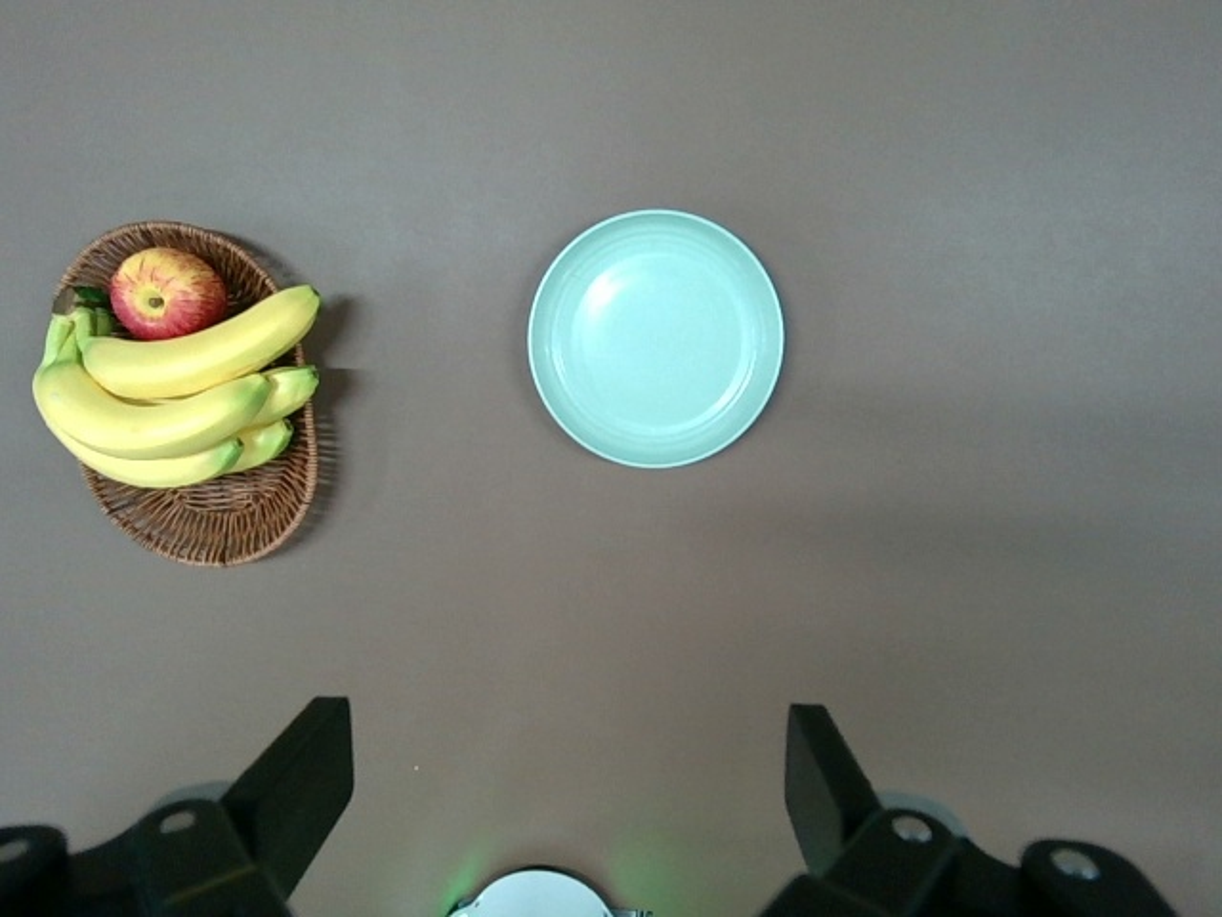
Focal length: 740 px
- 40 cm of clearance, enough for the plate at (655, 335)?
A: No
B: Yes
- B
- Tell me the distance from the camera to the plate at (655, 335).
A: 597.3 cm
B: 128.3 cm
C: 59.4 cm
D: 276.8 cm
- C
